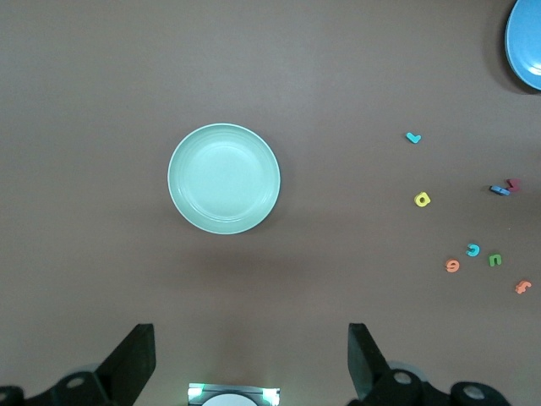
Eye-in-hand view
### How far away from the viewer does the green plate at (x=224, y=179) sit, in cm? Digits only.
60.1

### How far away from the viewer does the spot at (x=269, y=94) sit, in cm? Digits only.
57.5

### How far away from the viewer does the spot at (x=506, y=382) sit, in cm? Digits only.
72.9

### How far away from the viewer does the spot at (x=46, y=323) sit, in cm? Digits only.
65.3

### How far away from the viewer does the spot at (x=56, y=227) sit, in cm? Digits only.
61.1

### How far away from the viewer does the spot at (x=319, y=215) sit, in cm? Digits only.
62.7

